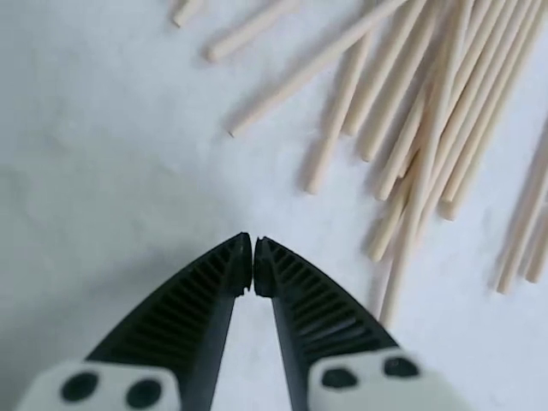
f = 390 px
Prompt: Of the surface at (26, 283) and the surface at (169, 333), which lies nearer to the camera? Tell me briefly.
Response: That's the surface at (169, 333).

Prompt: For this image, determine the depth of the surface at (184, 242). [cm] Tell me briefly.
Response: 14.2 cm, roughly.

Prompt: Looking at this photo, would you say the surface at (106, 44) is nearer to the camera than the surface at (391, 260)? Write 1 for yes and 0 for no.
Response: 1

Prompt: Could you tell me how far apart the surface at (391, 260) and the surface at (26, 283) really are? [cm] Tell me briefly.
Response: Approximately 13.9 cm.

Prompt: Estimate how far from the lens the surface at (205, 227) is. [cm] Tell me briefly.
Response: About 14.4 cm from the camera.

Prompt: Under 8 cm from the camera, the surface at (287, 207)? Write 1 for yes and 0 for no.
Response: 0

